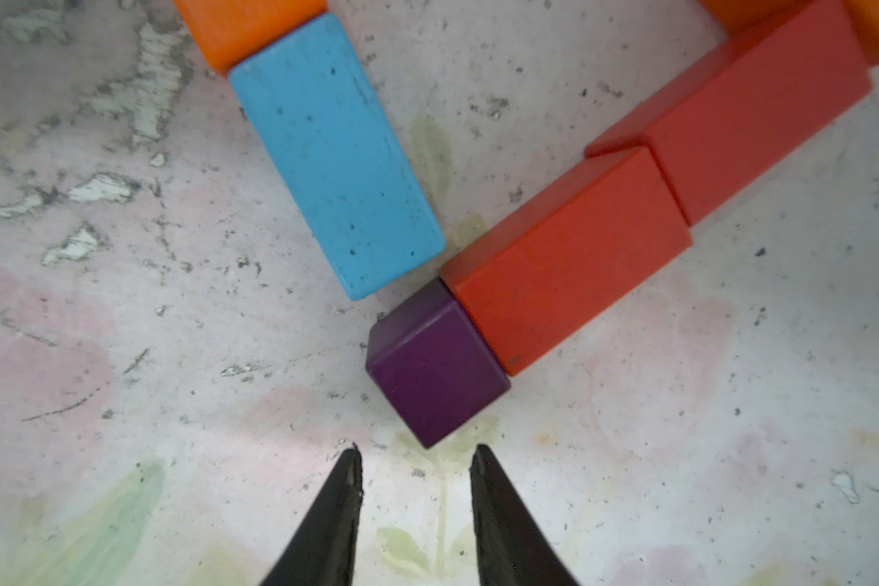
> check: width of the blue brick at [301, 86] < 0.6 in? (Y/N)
N
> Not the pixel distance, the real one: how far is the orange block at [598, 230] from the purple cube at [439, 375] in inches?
2.1
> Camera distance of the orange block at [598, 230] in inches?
3.5
